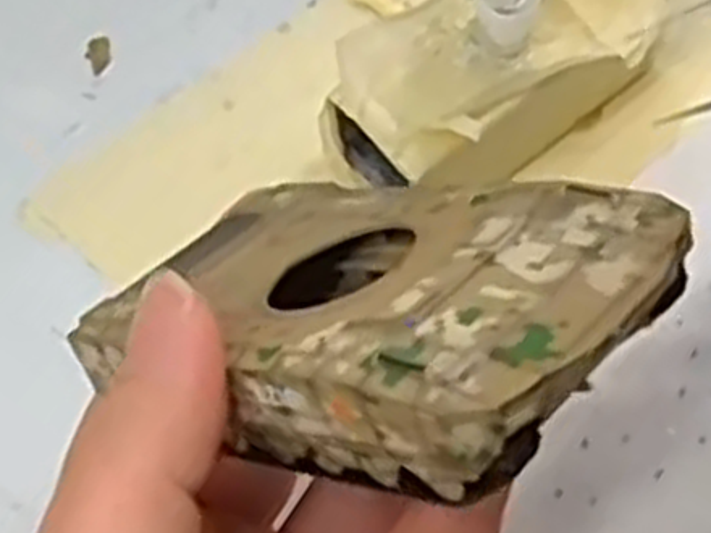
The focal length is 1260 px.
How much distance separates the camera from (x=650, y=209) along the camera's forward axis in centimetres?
16.8

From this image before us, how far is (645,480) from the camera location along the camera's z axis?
0.264 m

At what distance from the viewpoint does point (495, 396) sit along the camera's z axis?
0.146 m

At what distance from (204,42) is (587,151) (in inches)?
3.96

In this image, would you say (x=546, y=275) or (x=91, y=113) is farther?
(x=91, y=113)

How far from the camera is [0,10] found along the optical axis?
32.6 cm

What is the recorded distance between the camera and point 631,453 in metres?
0.268

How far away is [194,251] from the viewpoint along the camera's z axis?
222 millimetres

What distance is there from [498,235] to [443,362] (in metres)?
0.028

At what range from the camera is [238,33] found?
32.0 centimetres

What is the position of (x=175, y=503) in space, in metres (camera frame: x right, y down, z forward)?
(-0.023, 0.030, 0.168)

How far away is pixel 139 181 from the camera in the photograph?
0.302 m

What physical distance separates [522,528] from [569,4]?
4.50 inches

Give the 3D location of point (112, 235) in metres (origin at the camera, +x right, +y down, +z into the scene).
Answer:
(-0.055, -0.008, 0.296)

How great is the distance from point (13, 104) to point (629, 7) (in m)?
0.151

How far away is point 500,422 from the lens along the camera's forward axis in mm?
146

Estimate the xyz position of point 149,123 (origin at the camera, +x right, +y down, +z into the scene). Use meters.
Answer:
(-0.050, -0.035, 0.310)

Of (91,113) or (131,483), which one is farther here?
(91,113)

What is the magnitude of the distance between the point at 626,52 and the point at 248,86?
96 millimetres
